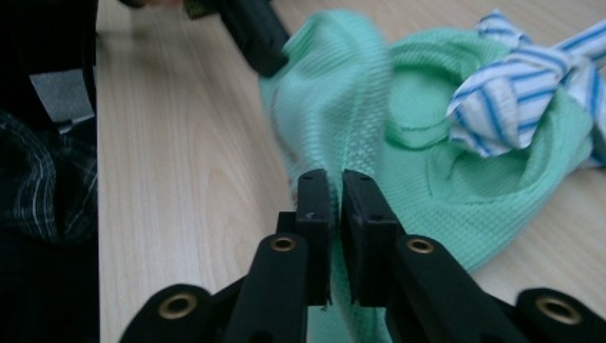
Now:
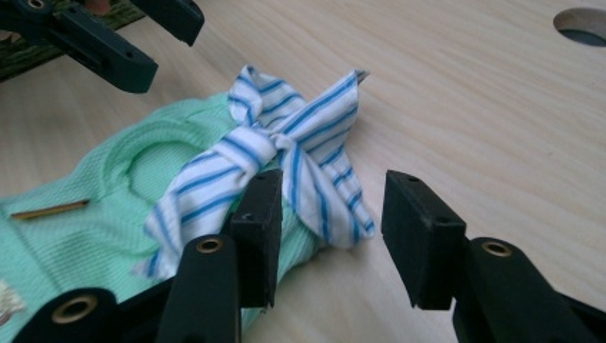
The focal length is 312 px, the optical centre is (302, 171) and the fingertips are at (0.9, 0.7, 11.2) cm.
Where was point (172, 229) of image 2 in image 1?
[506, 108]
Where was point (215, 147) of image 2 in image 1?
[511, 56]
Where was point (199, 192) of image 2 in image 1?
[518, 84]
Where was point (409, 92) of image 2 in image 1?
out of view
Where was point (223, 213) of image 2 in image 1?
[546, 103]
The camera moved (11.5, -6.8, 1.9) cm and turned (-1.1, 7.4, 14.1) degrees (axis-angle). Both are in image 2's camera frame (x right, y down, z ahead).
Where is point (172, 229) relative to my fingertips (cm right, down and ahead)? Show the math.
Match in image 1: (506, 108)
Lens distortion: small
With the camera's turn undone = (506, 108) rotated by (1.1, -7.4, -14.1) degrees = (434, 66)
Disparity in x = 434 − 172 = 262 px
Pixels from centre = 434 − 302 = 132 px
Depth = (focal length × move right − pixels from centre × move ahead) ÷ disparity = (312 × 11.5 − 132 × 1.9) ÷ 262 = (3588 − 250.8) ÷ 262 = 3337.2 ÷ 262 = 12.7 cm
Right of the camera = (x − centre x) × depth ÷ focal length = (172 − 302) × 12.7 ÷ 312 = -5.3 cm
Down from the camera = (y − centre y) × depth ÷ focal length = (229 − 171) × 12.7 ÷ 312 = 2.4 cm
Offset = (right, down, depth) − fingertips = (-5.3, 2.4, 12.7) − (0.9, 0.7, 11.2) = (-6.2, 1.7, 1.5) cm
Would closing now pinch that exact spot? no
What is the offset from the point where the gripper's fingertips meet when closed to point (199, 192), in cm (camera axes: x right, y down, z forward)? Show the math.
Match in image 1: (518, 84)
Lens distortion: small
With the camera's turn undone = (518, 84) rotated by (1.1, -7.4, -14.1) degrees = (439, 42)
Disparity in x = 439 − 199 = 240 px
Pixels from centre = 439 − 302 = 137 px
Depth = (focal length × move right − pixels from centre × move ahead) ÷ disparity = (312 × 11.5 − 137 × 1.9) ÷ 240 = (3588 − 260.3) ÷ 240 = 3327.7 ÷ 240 = 13.9 cm
Right of the camera = (x − centre x) × depth ÷ focal length = (199 − 302) × 13.9 ÷ 312 = -4.6 cm
Down from the camera = (y − centre y) × depth ÷ focal length = (192 − 171) × 13.9 ÷ 312 = 0.9 cm
Offset = (right, down, depth) − fingertips = (-4.6, 0.9, 13.9) − (0.9, 0.7, 11.2) = (-5.5, 0.2, 2.7) cm
Would closing now pinch that exact spot? no
